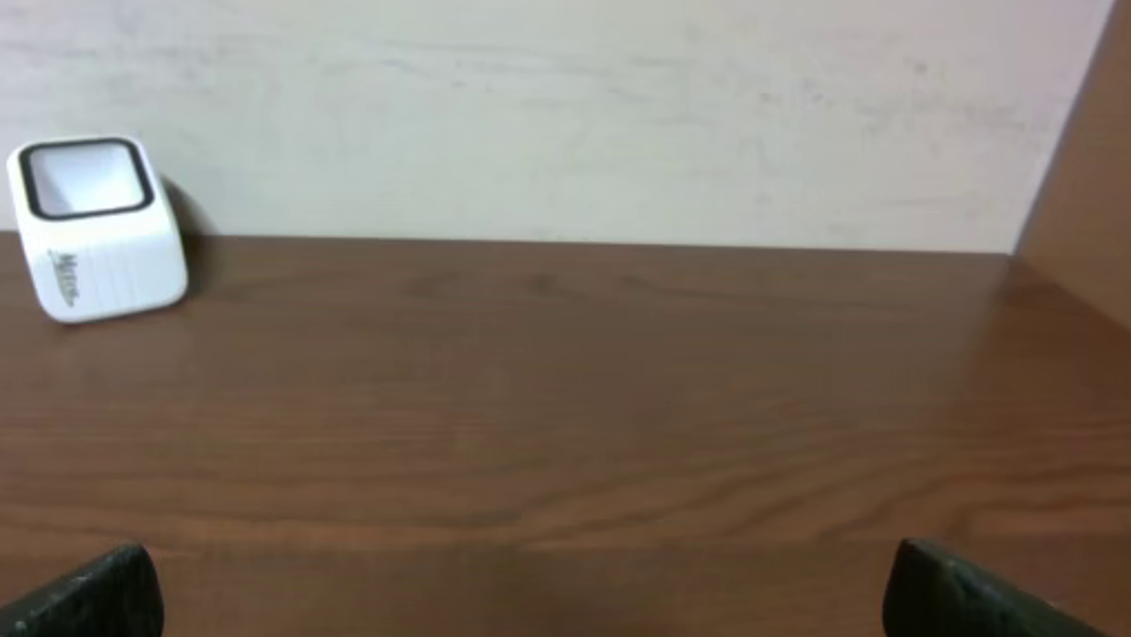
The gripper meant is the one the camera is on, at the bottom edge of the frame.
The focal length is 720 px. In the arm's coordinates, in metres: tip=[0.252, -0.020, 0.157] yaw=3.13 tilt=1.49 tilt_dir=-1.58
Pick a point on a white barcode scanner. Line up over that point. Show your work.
White barcode scanner: at (100, 231)
Spot straight below the gripper: below the image
Offset right in the image: about -0.257 m
Offset up in the image: about 0.353 m
Image right, in the arm's axes = (cos(yaw), sin(yaw)) = (cos(3.13), sin(3.13)) = (-1.000, 0.012)
Image up, in the arm's axes = (-sin(yaw), cos(yaw)) = (-0.012, -1.000)
Move = offset right * image right + offset up * image up = -0.257 * (-1.000, 0.012) + 0.353 * (-0.012, -1.000) = (0.253, -0.356) m
New position = tip + move = (0.252, -0.020) + (0.253, -0.356) = (0.505, -0.376) m
Distance to move = sqrt(0.253^2 + (-0.356)^2) = 0.437 m
Lined up before moving (within 0.02 m)? 0.437 >= 0.02, so no
